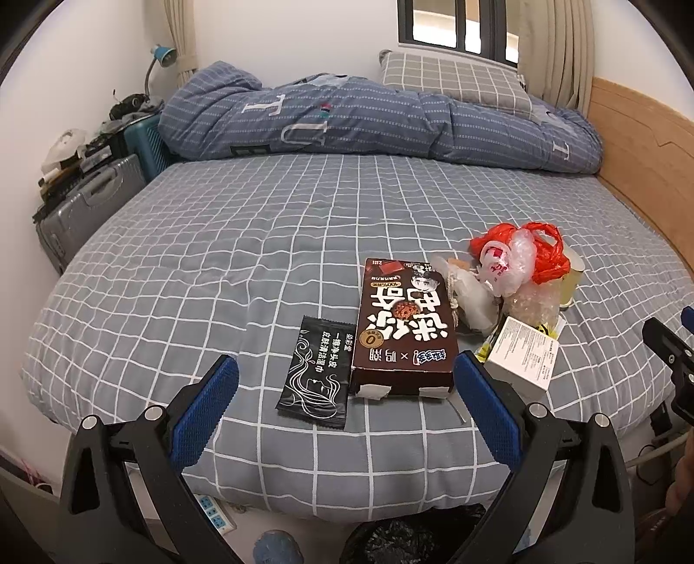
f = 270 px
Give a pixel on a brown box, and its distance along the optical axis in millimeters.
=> [404, 330], 230 mm
